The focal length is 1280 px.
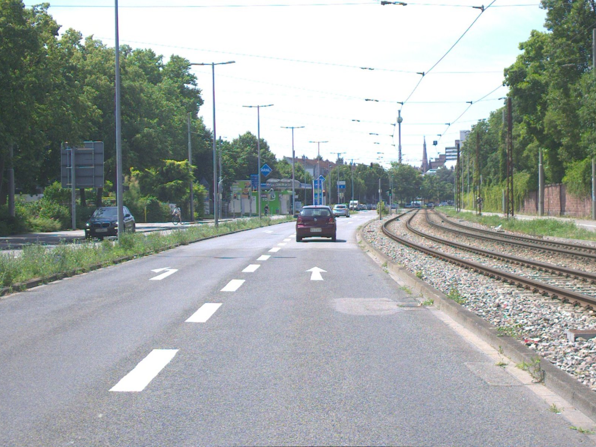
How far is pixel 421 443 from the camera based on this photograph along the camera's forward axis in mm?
8061

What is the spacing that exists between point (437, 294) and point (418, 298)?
0.42 m

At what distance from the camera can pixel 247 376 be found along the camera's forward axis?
37.8ft

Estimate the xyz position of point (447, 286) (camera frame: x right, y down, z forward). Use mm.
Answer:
(2573, 1081, 21991)

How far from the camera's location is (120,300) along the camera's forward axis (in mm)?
20282

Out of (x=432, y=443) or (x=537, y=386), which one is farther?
(x=537, y=386)

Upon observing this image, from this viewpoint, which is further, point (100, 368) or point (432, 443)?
point (100, 368)

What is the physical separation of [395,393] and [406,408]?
73 centimetres

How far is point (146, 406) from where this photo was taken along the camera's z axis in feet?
31.4

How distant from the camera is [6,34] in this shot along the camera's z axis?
64146mm

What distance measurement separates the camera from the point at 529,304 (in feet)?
57.7

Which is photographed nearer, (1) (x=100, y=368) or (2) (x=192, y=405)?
(2) (x=192, y=405)

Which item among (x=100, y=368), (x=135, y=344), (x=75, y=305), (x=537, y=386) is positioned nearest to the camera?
(x=537, y=386)

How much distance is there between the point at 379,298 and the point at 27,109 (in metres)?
44.3

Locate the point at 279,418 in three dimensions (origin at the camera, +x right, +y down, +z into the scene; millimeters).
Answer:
(-129, 1366, 8999)

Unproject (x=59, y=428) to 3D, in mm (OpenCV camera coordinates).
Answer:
(-1576, 1350, 8465)

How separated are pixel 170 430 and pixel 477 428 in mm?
2080

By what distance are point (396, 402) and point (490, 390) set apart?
3.14 feet

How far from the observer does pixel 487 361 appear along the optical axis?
1232 centimetres

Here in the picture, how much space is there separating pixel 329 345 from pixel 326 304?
5706 millimetres

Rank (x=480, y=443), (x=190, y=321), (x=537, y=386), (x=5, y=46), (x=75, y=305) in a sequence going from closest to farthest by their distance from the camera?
(x=480, y=443)
(x=537, y=386)
(x=190, y=321)
(x=75, y=305)
(x=5, y=46)

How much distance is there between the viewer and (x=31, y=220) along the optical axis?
72564 millimetres

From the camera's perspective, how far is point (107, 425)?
8.76 metres
